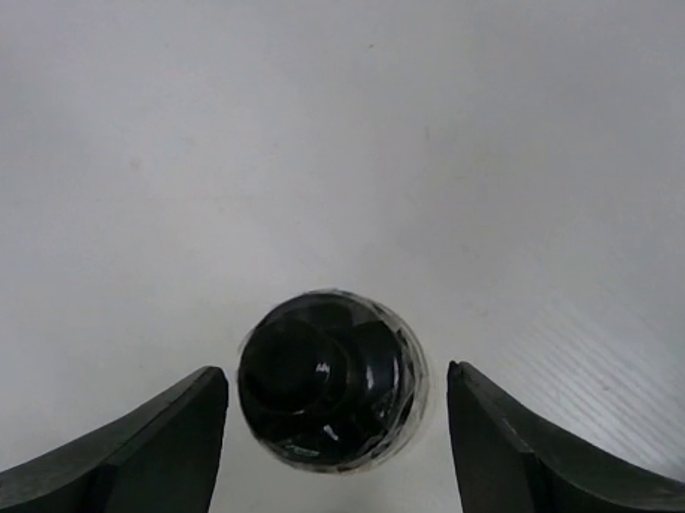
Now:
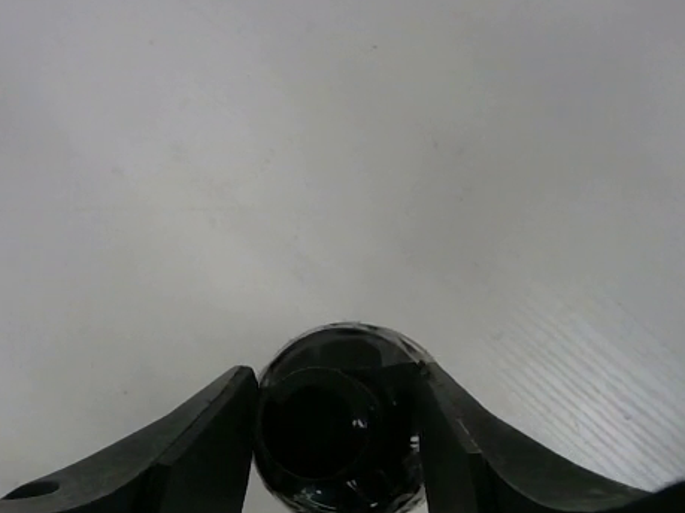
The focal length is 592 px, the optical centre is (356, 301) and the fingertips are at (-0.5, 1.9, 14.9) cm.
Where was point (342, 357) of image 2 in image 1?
[319, 318]
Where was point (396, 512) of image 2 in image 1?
[367, 453]
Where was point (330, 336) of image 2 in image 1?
[309, 300]
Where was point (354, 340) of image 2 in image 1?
[329, 304]
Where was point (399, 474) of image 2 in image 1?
[368, 420]
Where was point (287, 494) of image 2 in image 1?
[271, 439]
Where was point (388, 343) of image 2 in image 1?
[359, 306]
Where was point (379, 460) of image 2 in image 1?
[351, 406]
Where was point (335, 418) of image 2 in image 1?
[301, 363]
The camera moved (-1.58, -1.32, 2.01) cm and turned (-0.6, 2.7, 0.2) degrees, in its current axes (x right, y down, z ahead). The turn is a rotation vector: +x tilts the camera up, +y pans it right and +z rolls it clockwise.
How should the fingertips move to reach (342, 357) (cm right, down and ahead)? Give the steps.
In image 1: (319, 318)
Lens distortion: small
Corrected for the turn = (319, 318) rotated by (0.6, -2.7, -0.2) degrees = (291, 312)
Shift in x = 291 - 342 = -51 px
Pixels from centre = 291 - 356 = -65 px
Depth = (focal length * move right - pixels from centre * move ahead) / shift = (592 * (-1.58) - (-65) * 2.01) / (-51) = (-935.36 - (-130.65)) / (-51) = -804.71 / (-51) = 15.8 cm
Right of the camera = (x - centre x) * depth / focal length = (342 - 356) * 15.8 / 592 = -0.4 cm
Down from the camera = (y - centre y) * depth / focal length = (357 - 301) * 15.8 / 592 = 1.5 cm
From the fingertips = (right, down, depth) - fingertips = (-0.4, 1.5, 15.8) - (-0.5, 1.9, 14.9) = (0.1, -0.4, 0.9) cm
Would the fingertips close on that exact spot? maybe
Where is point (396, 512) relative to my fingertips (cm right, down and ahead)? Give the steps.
In image 1: (367, 453)
Lens distortion: small
Corrected for the turn = (367, 453) rotated by (0.6, -2.7, -0.2) degrees = (340, 446)
Shift in y = 446 - 512 = -66 px
Pixels from centre = 446 - 301 = 145 px
Depth = (focal length * move down - pixels from centre * move ahead) / shift = (592 * (-1.32) - 145 * 2.01) / (-66) = (-781.44 - 291.45) / (-66) = -1072.89 / (-66) = 16.3 cm
Right of the camera = (x - centre x) * depth / focal length = (396 - 356) * 16.3 / 592 = 1.1 cm
Down from the camera = (y - centre y) * depth / focal length = (512 - 301) * 16.3 / 592 = 5.8 cm
From the fingertips = (right, down, depth) - fingertips = (1.1, 5.8, 16.3) - (-0.5, 1.9, 14.9) = (1.6, 3.9, 1.4) cm
Would the fingertips close on that exact spot? no
